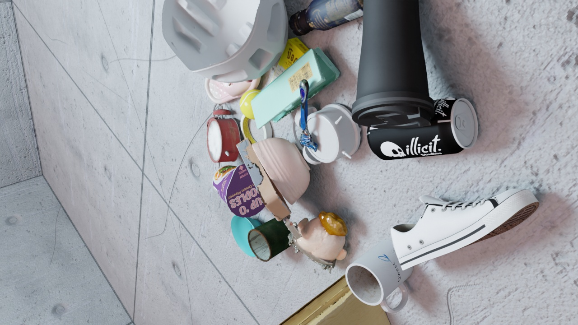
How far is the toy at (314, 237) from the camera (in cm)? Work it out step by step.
Edge pixels: (288, 236), (346, 236)
Actual size across the view ≈ 12.0 cm
Size in the image = 346 - 288 = 58 px
Focal length ≈ 410 px
Depth = focal length * actual size / size in the image = 410 * 12.0 / 58 = 84.8 cm
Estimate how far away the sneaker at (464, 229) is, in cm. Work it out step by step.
Edge pixels: (391, 243), (531, 191)
Actual size across the view ≈ 22.9 cm
Size in the image = sqrt((531 - 391)^2 + (243 - 191)^2) = 149 px
Depth = focal length * actual size / size in the image = 410 * 22.9 / 149 = 63.0 cm
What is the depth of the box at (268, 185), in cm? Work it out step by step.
Edge pixels: (239, 142), (296, 239)
Actual size across the view ≈ 23.6 cm
Size in the image = sqrt((296 - 239)^2 + (239 - 142)^2) = 113 px
Depth = focal length * actual size / size in the image = 410 * 23.6 / 113 = 85.6 cm
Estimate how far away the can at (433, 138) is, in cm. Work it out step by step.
Edge pixels: (367, 134), (478, 122)
Actual size across the view ≈ 16.7 cm
Size in the image = sqrt((478 - 367)^2 + (134 - 122)^2) = 112 px
Depth = focal length * actual size / size in the image = 410 * 16.7 / 112 = 61.1 cm
